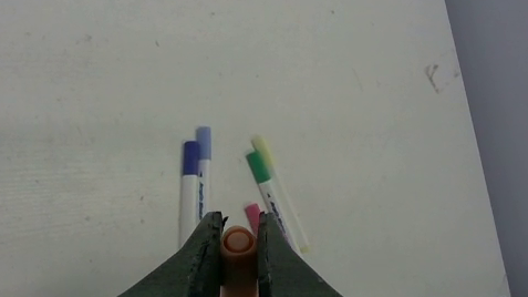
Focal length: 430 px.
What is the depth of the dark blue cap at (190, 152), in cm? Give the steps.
Physical size ≈ 2.9 cm
Edge pixels: (189, 174), (191, 141)
Apparent size = √((191 - 189)² + (174 - 141)²) = 33 px
Depth = focal length × physical size / apparent size = 430 × 2.9 / 33 = 37.8 cm
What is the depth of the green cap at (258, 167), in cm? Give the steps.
Physical size ≈ 3.1 cm
Edge pixels: (250, 152), (265, 181)
Apparent size = √((265 - 250)² + (181 - 152)²) = 33 px
Depth = focal length × physical size / apparent size = 430 × 3.1 / 33 = 40.4 cm
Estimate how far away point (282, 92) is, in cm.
46.0
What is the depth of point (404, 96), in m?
0.59
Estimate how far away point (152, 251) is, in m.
0.34
